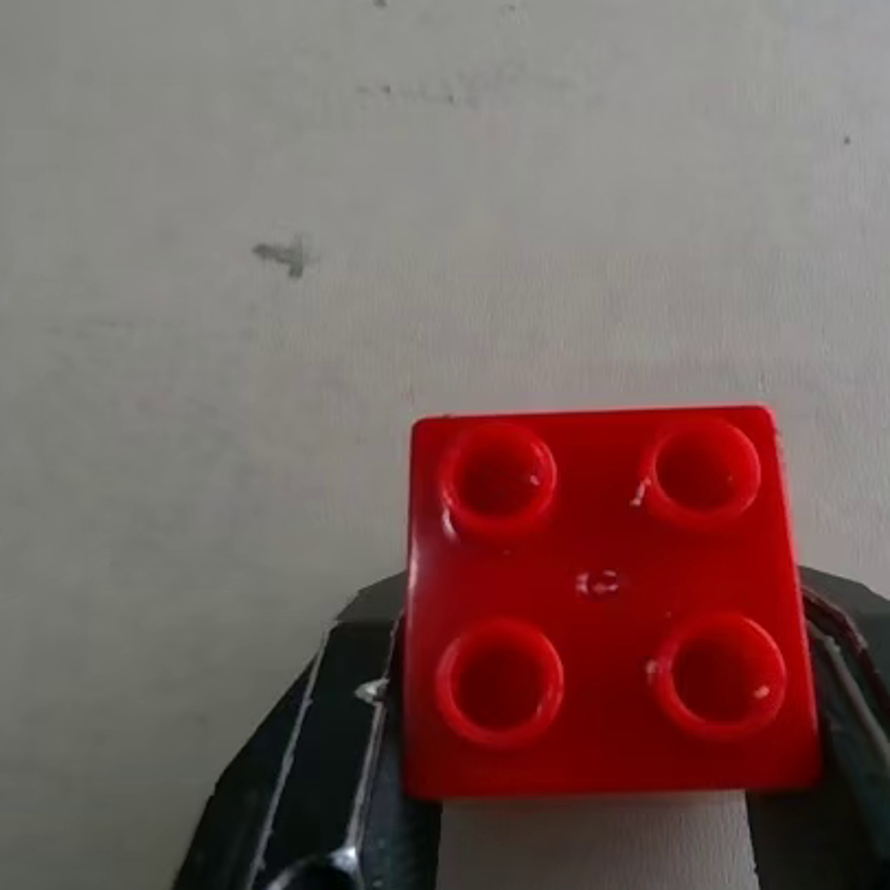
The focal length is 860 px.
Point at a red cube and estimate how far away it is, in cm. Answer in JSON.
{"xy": [599, 599], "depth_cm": 7.0}
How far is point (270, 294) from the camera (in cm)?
12.0
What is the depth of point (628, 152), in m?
0.128
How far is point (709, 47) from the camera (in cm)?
13.3
